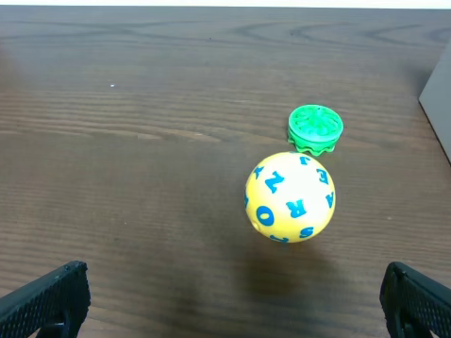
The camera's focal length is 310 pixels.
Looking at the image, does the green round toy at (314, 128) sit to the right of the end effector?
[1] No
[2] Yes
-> 2
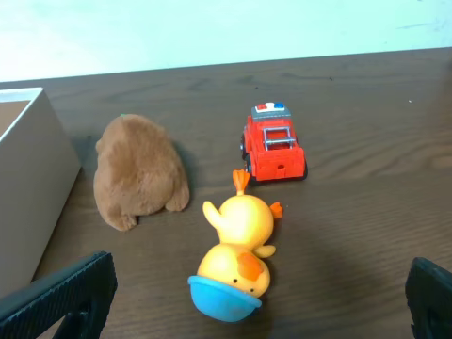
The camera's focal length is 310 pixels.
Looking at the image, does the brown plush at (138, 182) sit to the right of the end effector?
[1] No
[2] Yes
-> 1
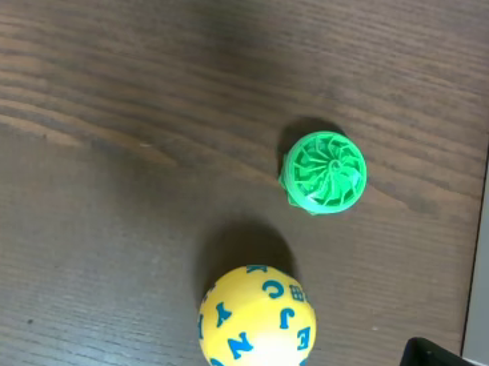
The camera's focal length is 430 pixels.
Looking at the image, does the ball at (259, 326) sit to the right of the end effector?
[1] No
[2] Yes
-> 2
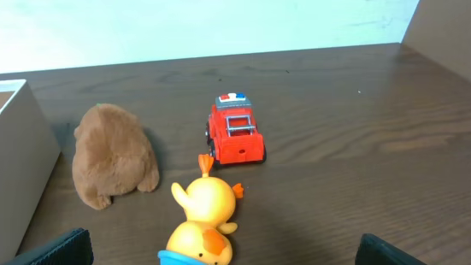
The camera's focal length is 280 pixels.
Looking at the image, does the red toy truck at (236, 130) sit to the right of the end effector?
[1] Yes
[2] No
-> 1
